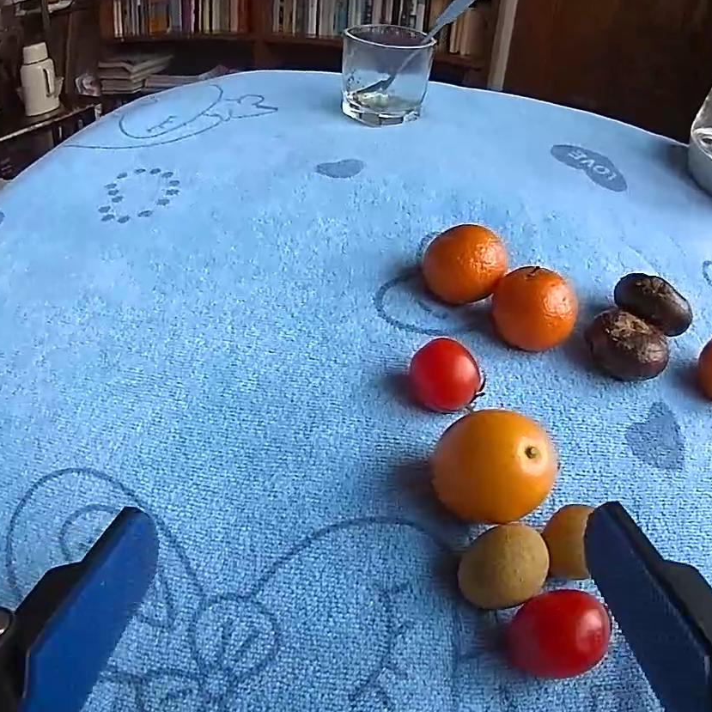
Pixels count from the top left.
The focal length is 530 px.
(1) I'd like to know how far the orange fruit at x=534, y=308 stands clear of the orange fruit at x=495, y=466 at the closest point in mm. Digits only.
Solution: 73
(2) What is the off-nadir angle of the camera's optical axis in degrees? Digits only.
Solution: 44
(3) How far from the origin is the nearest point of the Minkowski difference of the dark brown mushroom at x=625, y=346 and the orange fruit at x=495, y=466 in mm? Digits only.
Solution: 83
